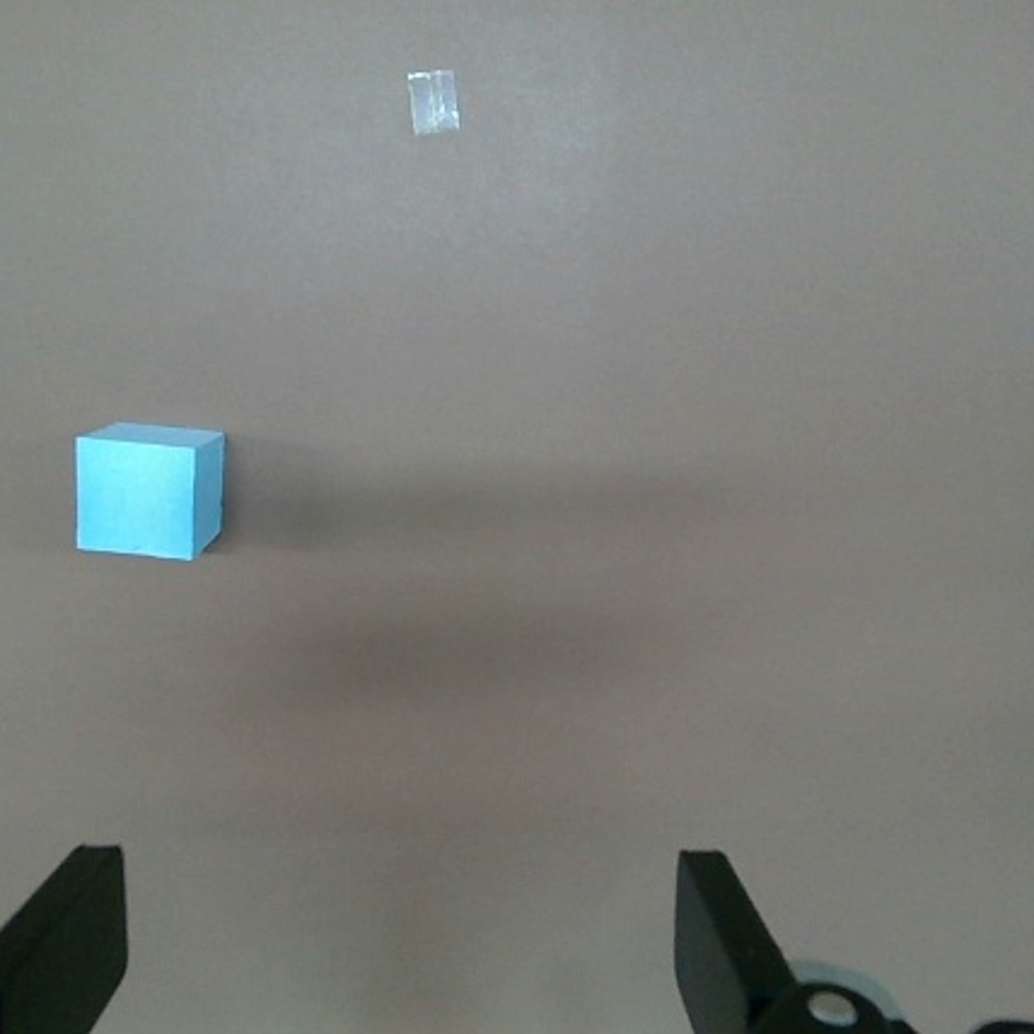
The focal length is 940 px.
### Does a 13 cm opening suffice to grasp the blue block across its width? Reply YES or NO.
YES

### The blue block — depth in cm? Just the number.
47.8

